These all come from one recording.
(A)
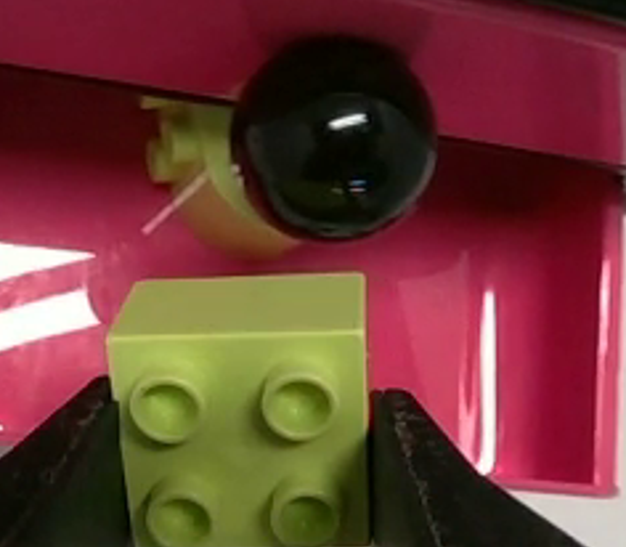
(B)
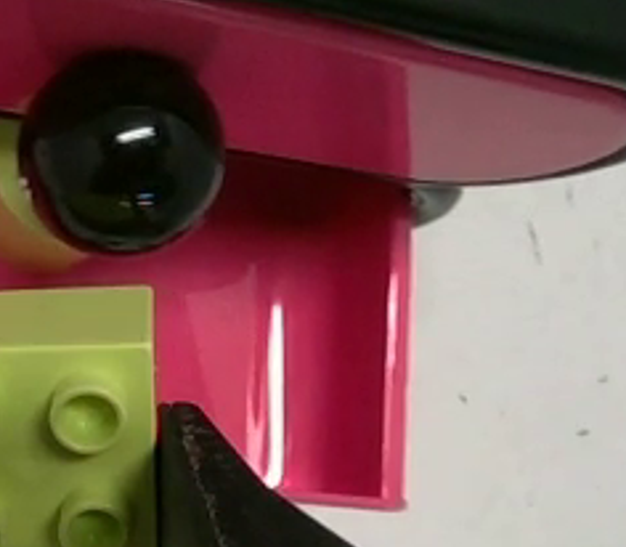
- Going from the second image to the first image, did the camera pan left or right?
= left
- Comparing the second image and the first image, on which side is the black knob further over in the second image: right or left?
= left
